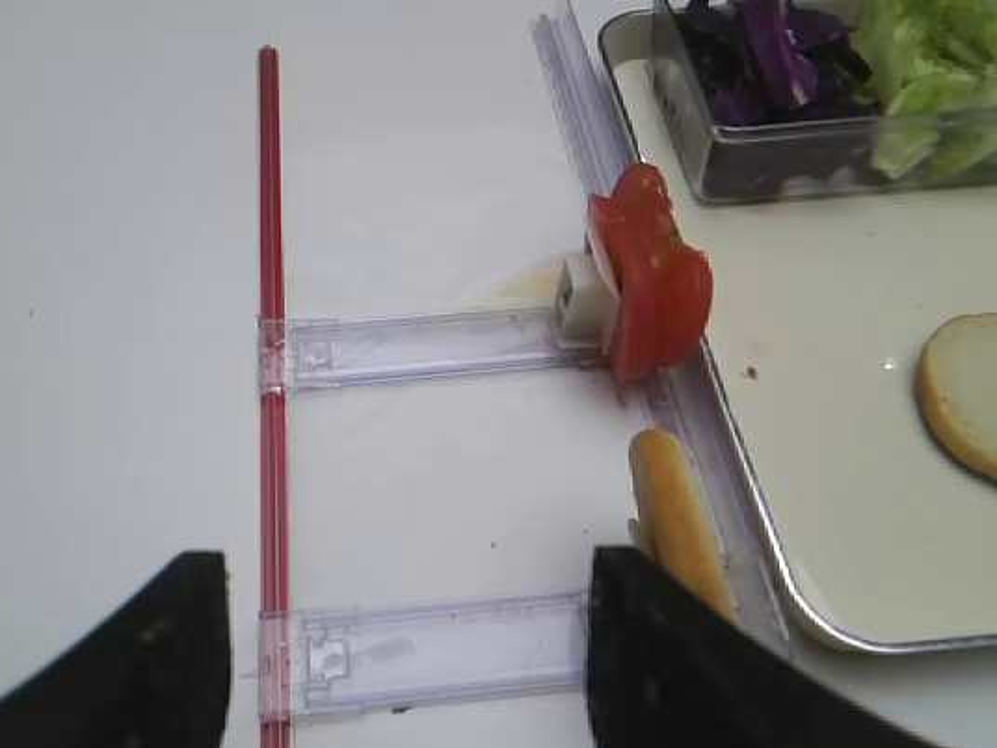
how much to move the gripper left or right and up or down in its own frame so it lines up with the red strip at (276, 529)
Shift 5 centimeters to the left and 11 centimeters down.

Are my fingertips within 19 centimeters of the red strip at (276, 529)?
no

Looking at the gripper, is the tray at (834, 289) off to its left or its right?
The answer is right.

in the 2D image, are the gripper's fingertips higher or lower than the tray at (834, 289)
In the 2D image, the gripper's fingertips appear lower than the tray at (834, 289).

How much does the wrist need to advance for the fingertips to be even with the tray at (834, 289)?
31 centimeters ahead.

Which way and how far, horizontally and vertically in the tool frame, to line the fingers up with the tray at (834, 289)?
The alignment correction needed for the tray at (834, 289) in the tool frame is 20 centimeters to the right and 4 centimeters down.

